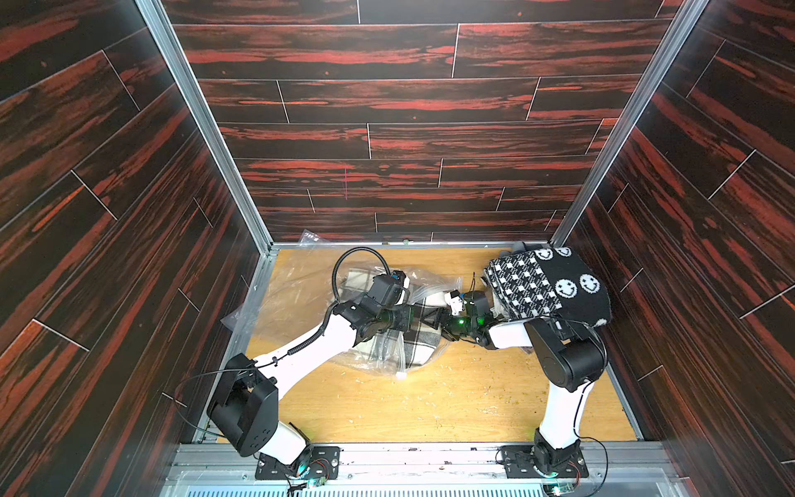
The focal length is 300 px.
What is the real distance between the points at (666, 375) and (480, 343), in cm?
46.1
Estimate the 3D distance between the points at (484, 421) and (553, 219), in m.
0.790
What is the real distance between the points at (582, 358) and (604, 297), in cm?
52.2
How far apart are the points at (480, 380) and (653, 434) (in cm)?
45.7
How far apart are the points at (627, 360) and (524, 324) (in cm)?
55.1
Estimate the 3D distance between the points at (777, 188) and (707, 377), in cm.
39.2
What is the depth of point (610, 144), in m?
0.904
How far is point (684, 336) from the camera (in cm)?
70.3
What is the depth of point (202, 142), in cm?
87.5
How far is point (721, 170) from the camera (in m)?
0.617
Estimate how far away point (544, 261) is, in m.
0.964
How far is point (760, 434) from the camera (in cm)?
56.7
